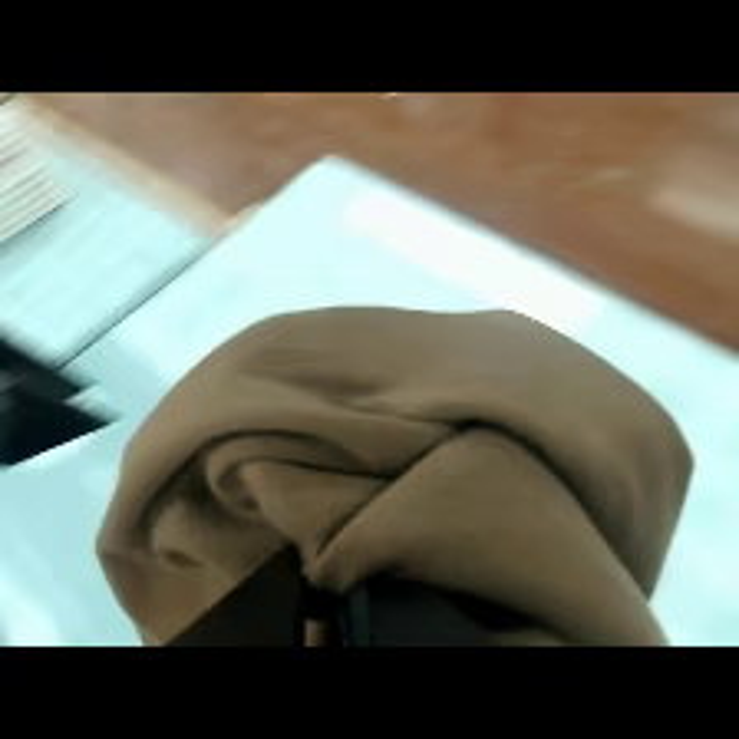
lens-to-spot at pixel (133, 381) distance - 0.861 m
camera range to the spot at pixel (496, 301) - 0.798 m
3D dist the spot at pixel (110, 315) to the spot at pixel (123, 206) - 0.204 m
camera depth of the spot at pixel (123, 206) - 1.049 m
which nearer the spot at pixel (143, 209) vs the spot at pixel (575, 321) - the spot at pixel (575, 321)
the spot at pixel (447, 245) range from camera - 0.860 m
